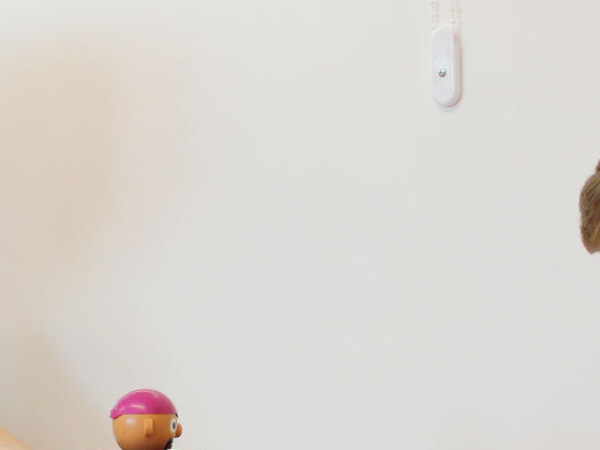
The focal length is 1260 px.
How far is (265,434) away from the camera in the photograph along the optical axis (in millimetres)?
1650

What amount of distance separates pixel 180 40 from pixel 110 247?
0.30m

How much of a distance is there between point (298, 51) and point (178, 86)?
0.18m

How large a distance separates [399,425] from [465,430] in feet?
0.27

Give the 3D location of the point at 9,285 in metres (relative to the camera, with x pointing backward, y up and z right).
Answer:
(-1.83, -0.09, -0.43)

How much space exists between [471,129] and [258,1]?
342 mm

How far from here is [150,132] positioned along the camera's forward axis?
1755 mm

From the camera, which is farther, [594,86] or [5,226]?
[5,226]

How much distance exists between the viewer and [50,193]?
1810 mm

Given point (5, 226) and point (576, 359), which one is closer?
point (576, 359)

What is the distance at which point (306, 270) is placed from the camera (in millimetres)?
1650

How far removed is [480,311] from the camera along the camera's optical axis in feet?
5.14

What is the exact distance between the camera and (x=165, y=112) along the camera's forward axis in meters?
1.75

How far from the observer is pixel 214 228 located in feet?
5.59

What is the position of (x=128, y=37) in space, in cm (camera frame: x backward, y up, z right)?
(-178, 26, -24)

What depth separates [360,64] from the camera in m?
1.65

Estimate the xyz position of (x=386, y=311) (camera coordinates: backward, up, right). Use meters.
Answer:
(-1.61, -0.11, 0.11)

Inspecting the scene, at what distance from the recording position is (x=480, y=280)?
1570 mm

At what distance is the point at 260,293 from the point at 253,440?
195mm

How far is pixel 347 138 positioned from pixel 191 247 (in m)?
0.26
